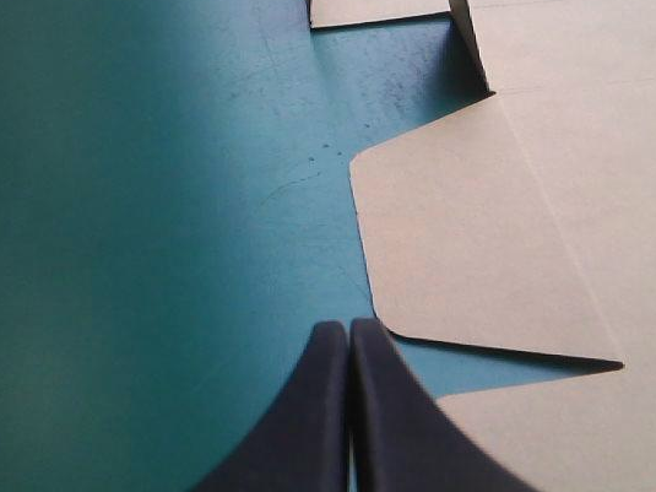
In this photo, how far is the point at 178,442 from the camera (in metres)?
0.261

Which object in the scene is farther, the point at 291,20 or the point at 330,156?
the point at 291,20

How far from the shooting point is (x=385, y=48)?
16.21 inches

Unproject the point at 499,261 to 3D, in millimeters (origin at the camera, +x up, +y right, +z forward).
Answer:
(-8, 85, 301)

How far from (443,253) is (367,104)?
0.402 feet

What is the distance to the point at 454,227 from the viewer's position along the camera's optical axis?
316 mm

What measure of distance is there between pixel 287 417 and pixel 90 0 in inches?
18.89

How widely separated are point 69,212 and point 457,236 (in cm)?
21.3

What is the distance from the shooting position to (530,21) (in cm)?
41.9

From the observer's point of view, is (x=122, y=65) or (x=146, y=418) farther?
(x=122, y=65)

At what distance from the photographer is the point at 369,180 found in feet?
1.113

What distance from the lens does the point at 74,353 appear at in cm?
28.9

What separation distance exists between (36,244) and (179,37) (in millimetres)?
190

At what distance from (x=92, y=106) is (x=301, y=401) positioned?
360 millimetres

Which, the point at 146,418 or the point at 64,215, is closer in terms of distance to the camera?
the point at 146,418

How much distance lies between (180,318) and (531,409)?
6.43 inches

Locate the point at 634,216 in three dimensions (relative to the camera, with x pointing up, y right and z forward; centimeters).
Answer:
(1.5, 15.8, 31.2)

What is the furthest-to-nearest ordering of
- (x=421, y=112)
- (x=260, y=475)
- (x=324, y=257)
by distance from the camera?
(x=421, y=112) → (x=324, y=257) → (x=260, y=475)

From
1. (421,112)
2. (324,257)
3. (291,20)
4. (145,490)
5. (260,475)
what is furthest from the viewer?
(291,20)

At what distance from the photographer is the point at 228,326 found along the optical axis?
291 mm

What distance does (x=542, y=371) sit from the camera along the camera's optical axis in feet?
0.874

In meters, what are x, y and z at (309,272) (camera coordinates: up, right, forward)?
(-0.013, -0.009, 0.306)

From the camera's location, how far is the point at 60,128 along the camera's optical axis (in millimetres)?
384
